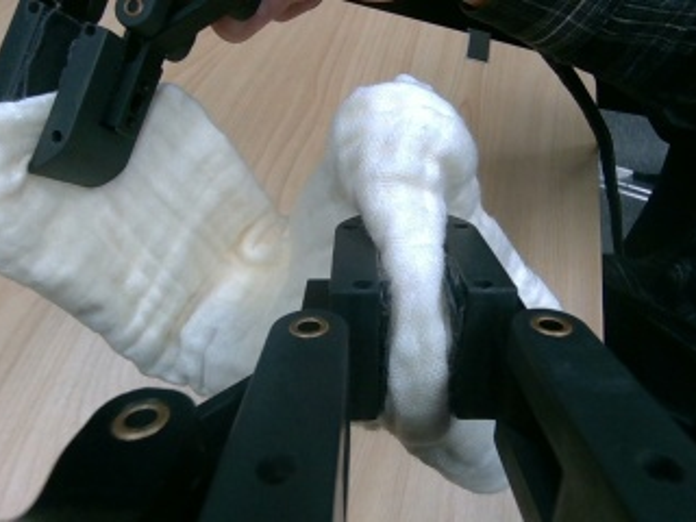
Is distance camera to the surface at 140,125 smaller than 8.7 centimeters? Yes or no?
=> no
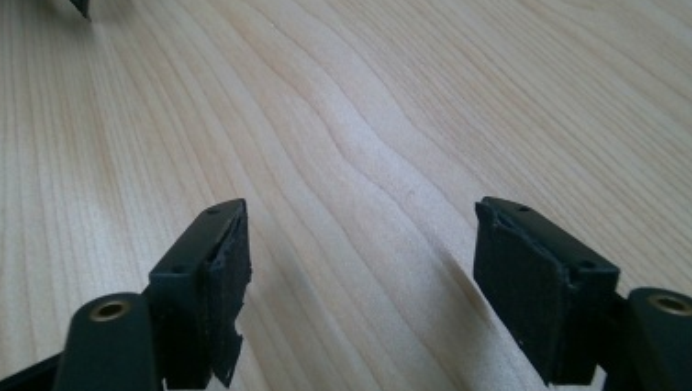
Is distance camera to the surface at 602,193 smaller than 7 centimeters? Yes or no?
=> no
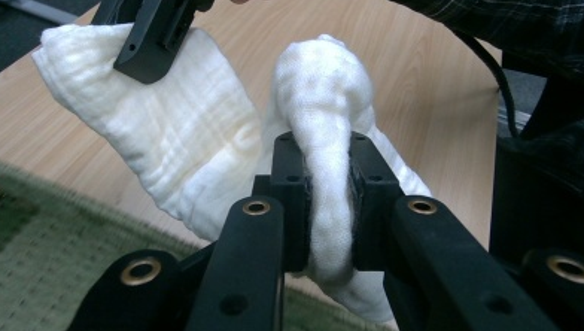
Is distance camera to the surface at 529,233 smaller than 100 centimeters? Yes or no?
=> yes
